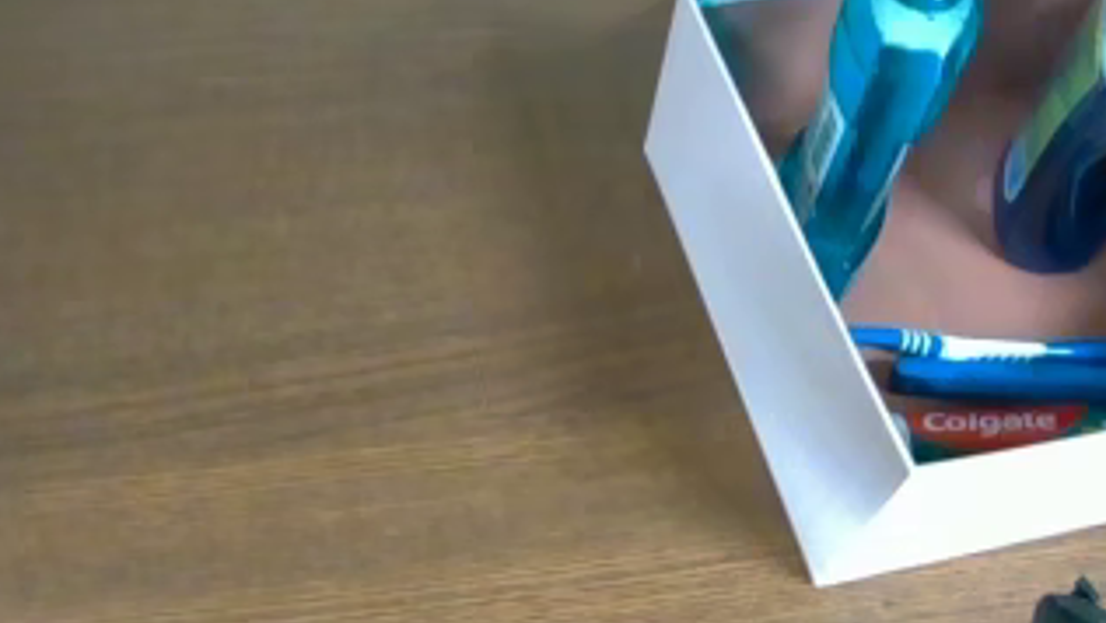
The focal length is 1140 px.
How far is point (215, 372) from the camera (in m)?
0.410
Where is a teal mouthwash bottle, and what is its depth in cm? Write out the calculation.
Location: (904, 36)
Edge pixels: (835, 35), (957, 80)
Apparent size = √((957 − 835)² + (80 − 35)²) = 130 px
Physical size ≈ 3.7 cm
Depth = focal length × physical size / apparent size = 1140 × 3.7 / 130 = 32.4 cm
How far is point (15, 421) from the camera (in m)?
0.398
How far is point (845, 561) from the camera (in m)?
0.349
